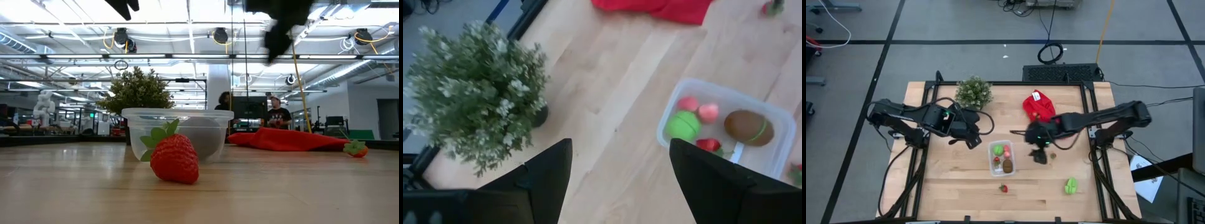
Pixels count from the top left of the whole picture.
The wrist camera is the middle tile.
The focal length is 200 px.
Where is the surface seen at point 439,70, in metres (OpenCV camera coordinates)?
(-0.184, -0.050, 0.224)

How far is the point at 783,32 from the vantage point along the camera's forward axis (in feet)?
1.189

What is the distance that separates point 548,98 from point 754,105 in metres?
0.370

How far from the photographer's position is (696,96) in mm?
357

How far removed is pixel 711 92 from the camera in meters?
0.359

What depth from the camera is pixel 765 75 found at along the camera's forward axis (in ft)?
1.155

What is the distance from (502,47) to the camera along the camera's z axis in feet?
0.768

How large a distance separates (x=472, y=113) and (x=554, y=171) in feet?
0.668

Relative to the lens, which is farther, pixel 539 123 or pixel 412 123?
pixel 539 123

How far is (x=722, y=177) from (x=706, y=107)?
0.978 feet

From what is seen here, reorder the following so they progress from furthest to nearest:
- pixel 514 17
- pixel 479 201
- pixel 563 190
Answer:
pixel 514 17
pixel 563 190
pixel 479 201

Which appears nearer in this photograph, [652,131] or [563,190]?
[563,190]

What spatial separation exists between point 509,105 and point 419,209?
21.6 centimetres

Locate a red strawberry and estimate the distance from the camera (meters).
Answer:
[709, 145], 0.317 meters

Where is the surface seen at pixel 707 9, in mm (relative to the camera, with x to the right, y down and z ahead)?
(206, -208, 397)

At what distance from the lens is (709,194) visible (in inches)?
2.89

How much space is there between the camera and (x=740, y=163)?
328 millimetres

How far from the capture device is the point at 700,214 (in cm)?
7.9
